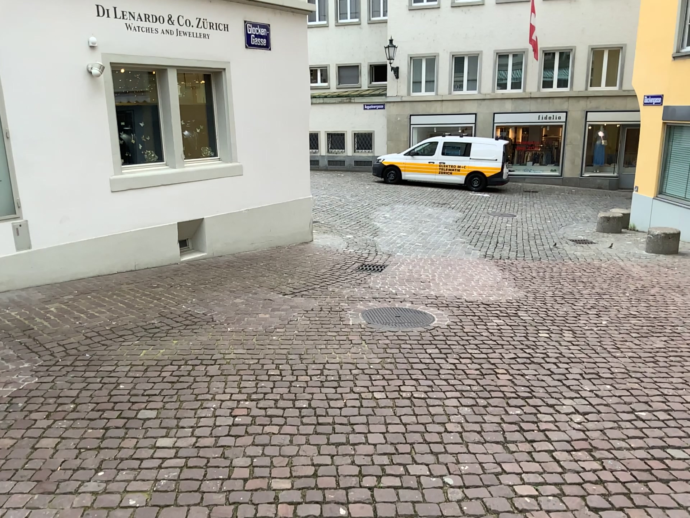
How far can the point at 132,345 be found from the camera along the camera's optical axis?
457 centimetres

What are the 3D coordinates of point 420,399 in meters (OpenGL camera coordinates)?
(0.52, -0.89, -3.64)

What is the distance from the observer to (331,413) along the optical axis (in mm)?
3436

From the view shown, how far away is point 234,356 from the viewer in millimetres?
4375

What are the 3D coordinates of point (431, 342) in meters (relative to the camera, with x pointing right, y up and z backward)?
(0.76, -0.69, -4.76)

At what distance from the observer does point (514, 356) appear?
175 inches

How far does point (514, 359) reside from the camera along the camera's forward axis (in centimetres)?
439

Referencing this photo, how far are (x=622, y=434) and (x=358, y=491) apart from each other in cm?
161

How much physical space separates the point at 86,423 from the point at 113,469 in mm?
573

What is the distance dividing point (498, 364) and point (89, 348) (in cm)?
316

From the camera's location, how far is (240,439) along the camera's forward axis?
310cm

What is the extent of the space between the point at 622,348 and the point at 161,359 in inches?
143

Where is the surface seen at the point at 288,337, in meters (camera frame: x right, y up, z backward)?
(-0.43, -0.66, -4.85)

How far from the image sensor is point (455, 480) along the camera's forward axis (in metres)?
2.74

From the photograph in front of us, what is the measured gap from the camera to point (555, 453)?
9.83 feet

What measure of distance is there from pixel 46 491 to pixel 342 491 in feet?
4.37

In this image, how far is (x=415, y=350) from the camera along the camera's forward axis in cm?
456

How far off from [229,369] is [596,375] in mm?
2606
